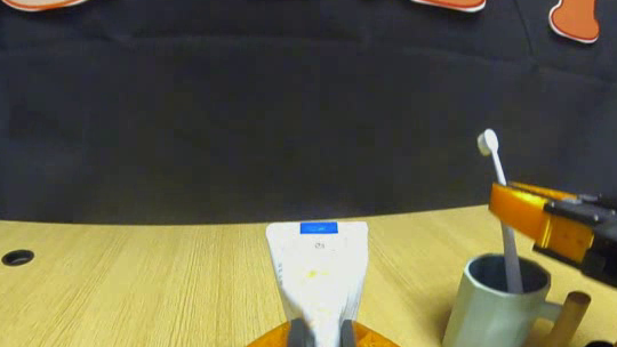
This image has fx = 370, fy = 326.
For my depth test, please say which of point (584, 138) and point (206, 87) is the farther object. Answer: point (584, 138)
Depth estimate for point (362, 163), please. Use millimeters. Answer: about 551 mm
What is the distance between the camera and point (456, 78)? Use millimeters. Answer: about 512 mm
